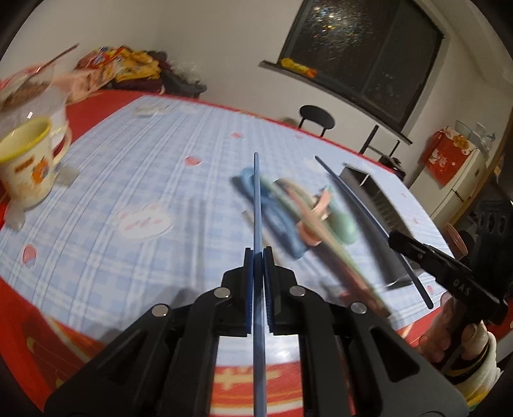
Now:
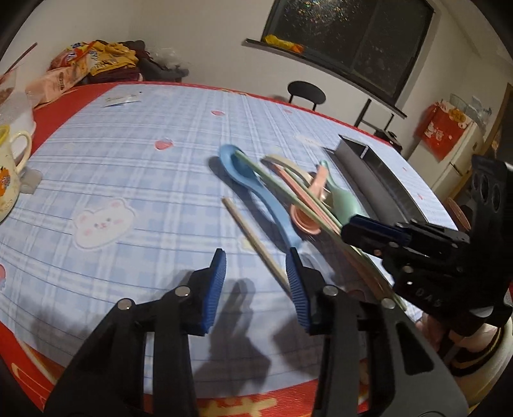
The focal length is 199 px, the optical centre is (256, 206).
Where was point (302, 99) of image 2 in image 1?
[313, 124]
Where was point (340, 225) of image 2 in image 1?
[337, 240]
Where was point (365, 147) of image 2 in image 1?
[366, 175]
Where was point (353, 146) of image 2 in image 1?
[355, 173]
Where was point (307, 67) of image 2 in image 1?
[319, 92]
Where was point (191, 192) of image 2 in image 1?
[218, 204]
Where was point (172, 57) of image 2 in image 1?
[193, 72]
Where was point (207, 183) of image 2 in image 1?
[231, 198]
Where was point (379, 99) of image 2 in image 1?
[386, 125]
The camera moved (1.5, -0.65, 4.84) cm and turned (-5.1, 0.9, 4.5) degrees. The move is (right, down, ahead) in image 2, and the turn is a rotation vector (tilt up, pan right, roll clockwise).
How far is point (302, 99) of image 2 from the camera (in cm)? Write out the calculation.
Match in image 1: (313, 124)
Lens distortion: too large to triangulate
Depth by eye ≈ 118.6 cm
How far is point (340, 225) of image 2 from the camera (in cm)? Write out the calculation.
Match in image 1: (337, 240)
Lens distortion: too large to triangulate
Depth by eye ≈ 19.9 cm
